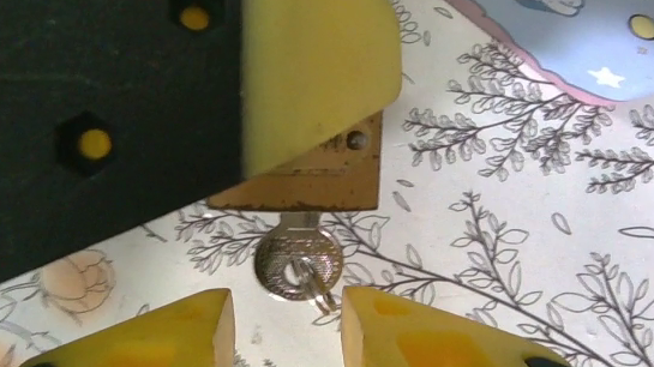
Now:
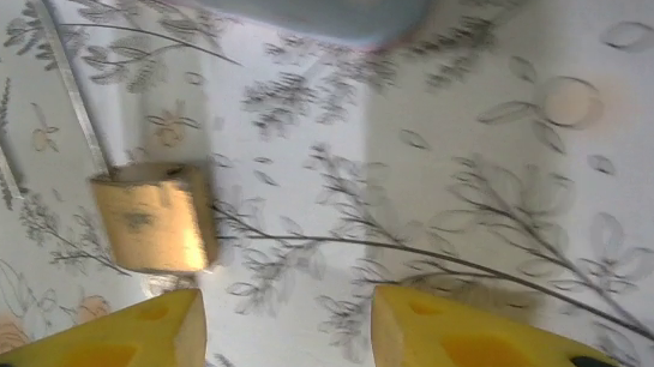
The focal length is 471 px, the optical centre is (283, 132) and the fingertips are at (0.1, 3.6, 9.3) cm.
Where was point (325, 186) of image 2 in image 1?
[467, 233]
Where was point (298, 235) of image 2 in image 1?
[417, 267]
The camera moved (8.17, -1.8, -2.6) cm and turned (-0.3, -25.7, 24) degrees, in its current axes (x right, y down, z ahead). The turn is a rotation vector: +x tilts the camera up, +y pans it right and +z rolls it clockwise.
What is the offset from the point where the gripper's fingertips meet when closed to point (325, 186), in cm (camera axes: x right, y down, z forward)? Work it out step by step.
Match in image 1: (467, 233)
Lens distortion: small
With the camera's turn undone = (467, 233) rotated by (0.3, 25.7, -24) degrees = (822, 97)
Disparity in x = 822 - 325 = 497 px
Pixels from centre = 822 - 283 = 539 px
Depth = (focal length · move right - pixels from centre · move ahead) / disparity = (471 · 8.17 - 539 · (-2.6)) / 497 = (3848.07 - (-1401.4)) / 497 = 5249.47 / 497 = 10.6 cm
Right of the camera = (x - centre x) · depth / focal length = (325 - 283) · 10.6 / 471 = 0.9 cm
Down from the camera = (y - centre y) · depth / focal length = (186 - 132) · 10.6 / 471 = 1.2 cm
From the fingertips = (right, down, depth) - fingertips = (0.9, 1.2, 10.6) - (0.1, 3.6, 9.3) = (0.8, -2.4, 1.3) cm
If I closed now, would that point be between the fingertips? no
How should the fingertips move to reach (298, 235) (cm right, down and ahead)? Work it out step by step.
Match in image 1: (417, 267)
Lens distortion: small
With the camera's turn undone = (417, 267) rotated by (0.3, 25.7, -24) degrees = (759, 166)
Disparity in x = 759 - 298 = 461 px
Pixels from centre = 759 - 283 = 476 px
Depth = (focal length · move right - pixels from centre · move ahead) / disparity = (471 · 8.17 - 476 · (-2.6)) / 461 = (3848.07 - (-1237.6)) / 461 = 5085.67 / 461 = 11.0 cm
Right of the camera = (x - centre x) · depth / focal length = (298 - 283) · 11.0 / 471 = 0.4 cm
Down from the camera = (y - centre y) · depth / focal length = (235 - 132) · 11.0 / 471 = 2.4 cm
From the fingertips = (right, down, depth) - fingertips = (0.4, 2.4, 11.0) - (0.1, 3.6, 9.3) = (0.3, -1.2, 1.7) cm
If I closed now, would that point be between the fingertips? no
